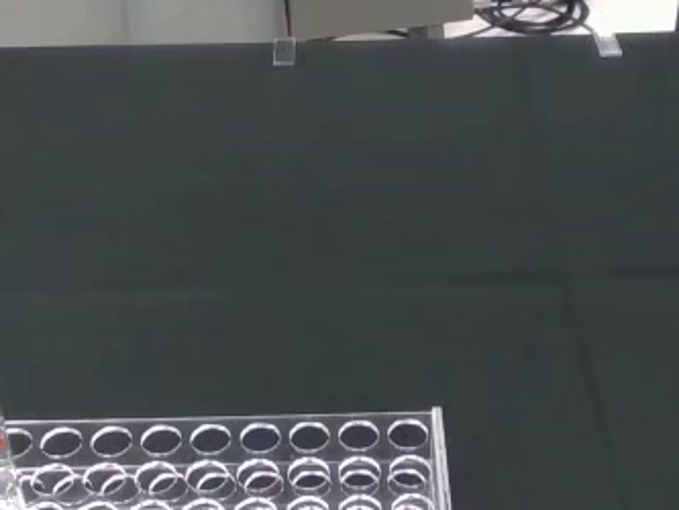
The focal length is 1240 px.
Query: From the camera, how far is the surface at (567, 296)?
[a] 49.2 centimetres
[b] 79.1 centimetres
[c] 204.0 centimetres
[d] 127.0 centimetres
Result: b
Query: Say which is more distant from the camera: the surface at (643, 462) or the surface at (502, 147).
[a] the surface at (643, 462)
[b] the surface at (502, 147)
Result: b
Query: So how far away from us is the surface at (105, 478) in this picture?
[a] 63.3 centimetres
[b] 40.3 centimetres
[c] 99.5 centimetres
[d] 156.3 centimetres
Result: a
Query: What's the spatial distance between the surface at (567, 296) and the surface at (502, 147)?
[a] 17.9 centimetres
[b] 11.5 centimetres
Result: a
